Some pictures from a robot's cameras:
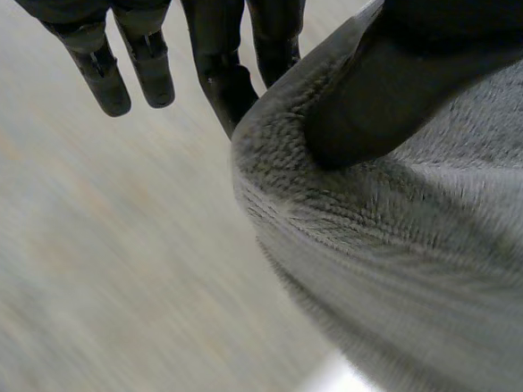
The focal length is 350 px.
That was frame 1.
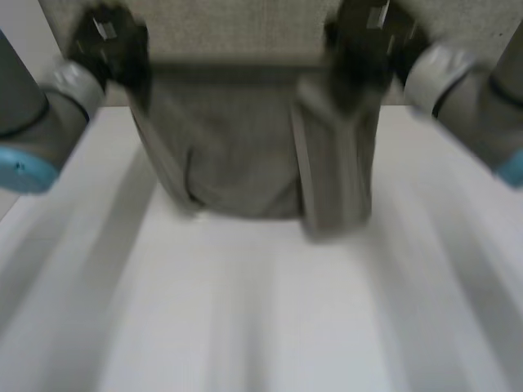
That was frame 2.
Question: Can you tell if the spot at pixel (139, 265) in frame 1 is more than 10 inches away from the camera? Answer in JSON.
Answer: {"result": true}

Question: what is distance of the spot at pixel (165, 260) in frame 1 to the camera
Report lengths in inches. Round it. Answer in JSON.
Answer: {"result_in": 20}

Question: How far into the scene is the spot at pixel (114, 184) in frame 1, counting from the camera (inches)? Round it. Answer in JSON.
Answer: {"result_in": 20}

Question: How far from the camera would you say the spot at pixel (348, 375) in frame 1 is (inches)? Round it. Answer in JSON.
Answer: {"result_in": 21}

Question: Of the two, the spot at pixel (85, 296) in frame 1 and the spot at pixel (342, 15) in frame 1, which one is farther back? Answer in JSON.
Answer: {"result": "spot at pixel (342, 15) in frame 1"}

